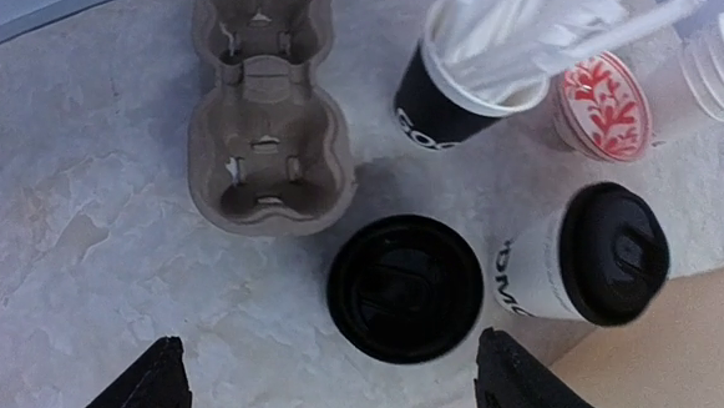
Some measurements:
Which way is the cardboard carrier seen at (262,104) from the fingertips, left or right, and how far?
Left by 1.7 inches.
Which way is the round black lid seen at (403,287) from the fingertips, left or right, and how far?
Right by 1.8 inches.
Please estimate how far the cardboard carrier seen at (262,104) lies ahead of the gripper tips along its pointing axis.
8.5 inches.
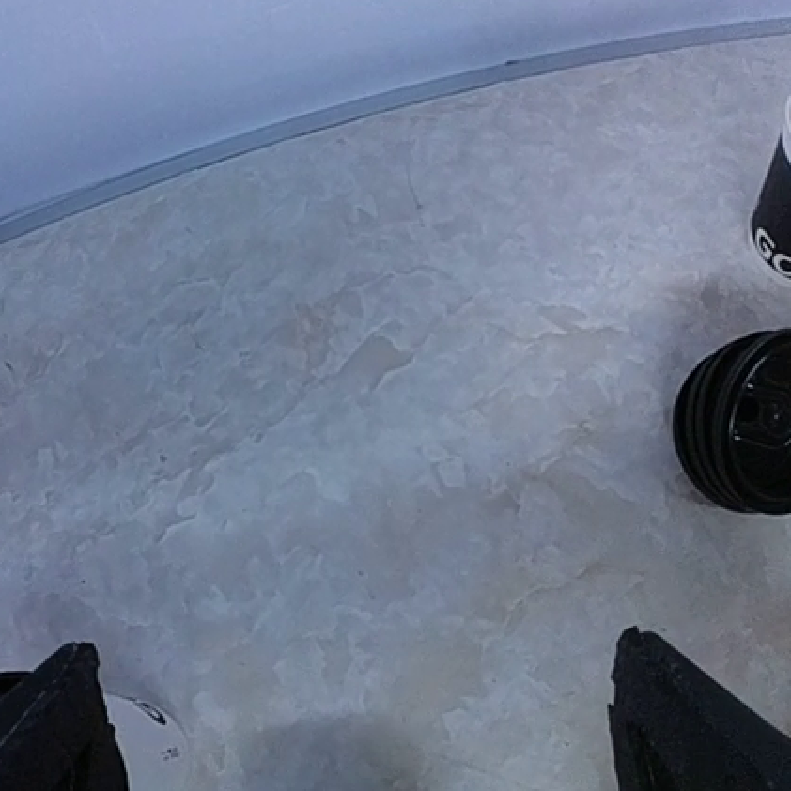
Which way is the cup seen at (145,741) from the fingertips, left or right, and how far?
Left by 3.6 inches.
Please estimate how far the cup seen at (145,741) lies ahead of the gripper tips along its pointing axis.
3.5 inches.
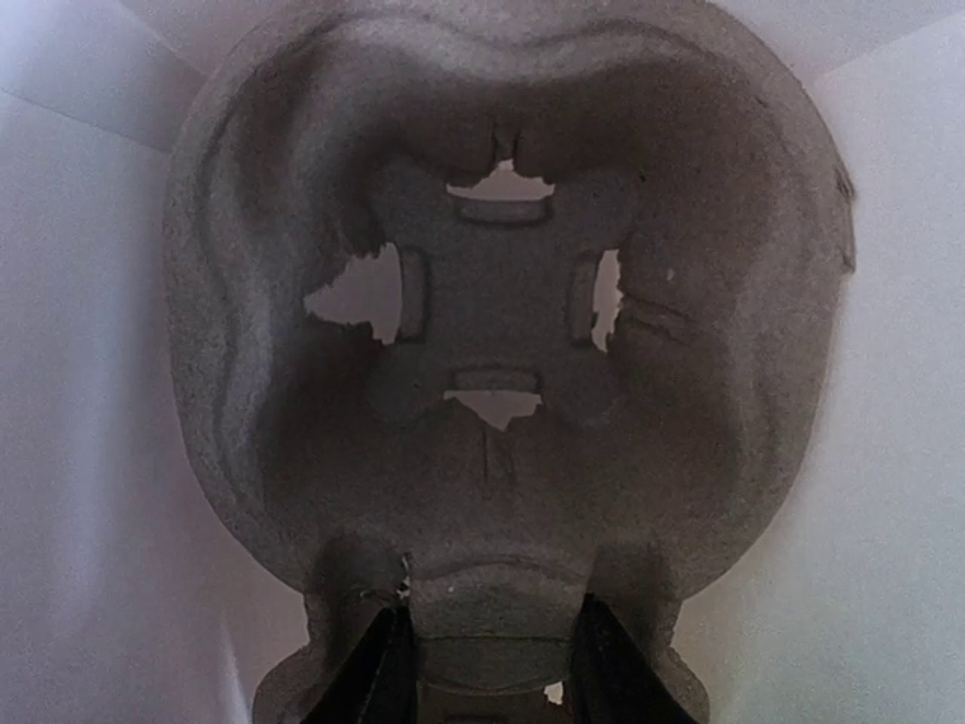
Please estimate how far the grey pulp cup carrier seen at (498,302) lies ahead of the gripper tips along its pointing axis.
1.6 inches.
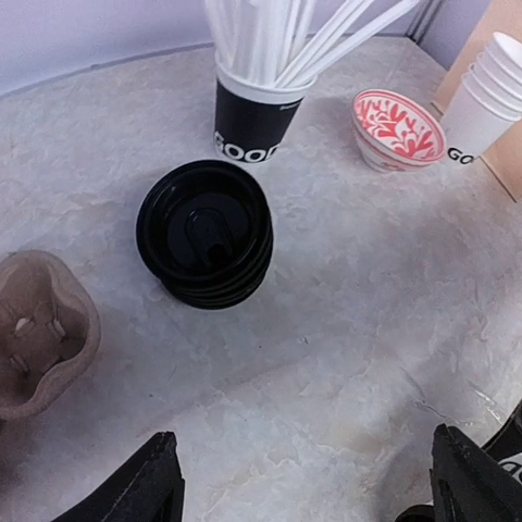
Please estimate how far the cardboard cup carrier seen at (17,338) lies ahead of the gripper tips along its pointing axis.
4.7 inches.
